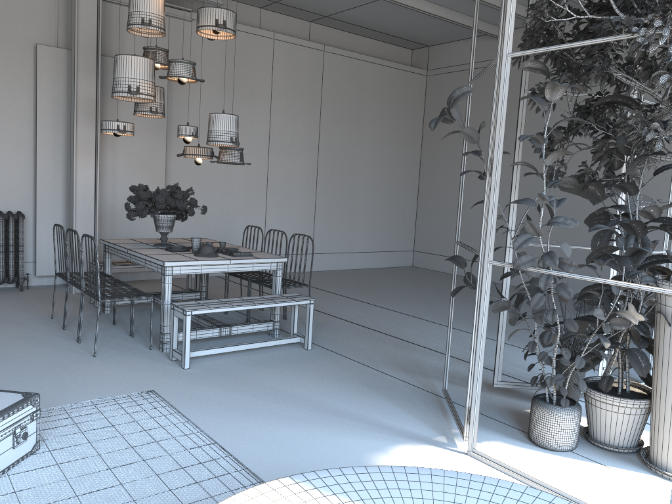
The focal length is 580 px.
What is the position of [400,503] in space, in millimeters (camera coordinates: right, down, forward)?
(235, 916, 2118)

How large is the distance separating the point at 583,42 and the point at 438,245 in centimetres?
856

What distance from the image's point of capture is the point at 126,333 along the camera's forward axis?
5.51 metres

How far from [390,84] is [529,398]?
7694 millimetres

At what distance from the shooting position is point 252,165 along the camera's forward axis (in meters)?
9.26

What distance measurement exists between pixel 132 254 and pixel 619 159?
413cm

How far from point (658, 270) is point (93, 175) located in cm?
625

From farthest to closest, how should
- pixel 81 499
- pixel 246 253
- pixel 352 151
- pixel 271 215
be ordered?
pixel 352 151 > pixel 271 215 > pixel 246 253 > pixel 81 499

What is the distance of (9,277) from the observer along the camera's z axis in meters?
7.03

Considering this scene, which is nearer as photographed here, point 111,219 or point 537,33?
point 537,33

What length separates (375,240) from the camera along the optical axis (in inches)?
437

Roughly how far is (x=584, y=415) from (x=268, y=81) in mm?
7023

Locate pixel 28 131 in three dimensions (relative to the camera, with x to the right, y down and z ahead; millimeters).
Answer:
(-3830, -1500, 7250)

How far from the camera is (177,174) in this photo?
27.9 feet

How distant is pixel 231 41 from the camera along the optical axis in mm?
8779

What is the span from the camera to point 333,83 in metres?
10.0

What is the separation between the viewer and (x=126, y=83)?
5473mm

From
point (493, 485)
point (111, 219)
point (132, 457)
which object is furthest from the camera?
point (111, 219)

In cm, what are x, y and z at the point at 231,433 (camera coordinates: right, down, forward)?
(-62, 108, 347)

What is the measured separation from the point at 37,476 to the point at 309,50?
8.18 metres

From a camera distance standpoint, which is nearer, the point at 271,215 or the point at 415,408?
the point at 415,408

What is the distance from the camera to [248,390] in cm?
420

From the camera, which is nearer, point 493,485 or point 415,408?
point 493,485
